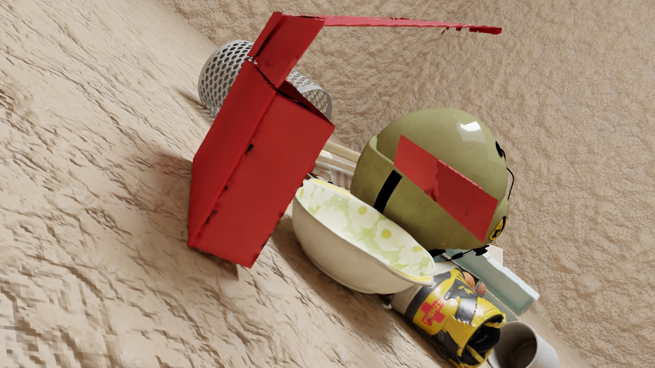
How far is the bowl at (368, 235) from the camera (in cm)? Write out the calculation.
Opposite edges: (295, 194), (431, 285)
Physical size ~ 19.0 cm
Size in the image = sqrt((431 - 295)**2 + (285 - 194)**2) = 164 px
Focal length ~ 470 px
Depth = focal length * physical size / size in the image = 470 * 19.0 / 164 = 54.5 cm
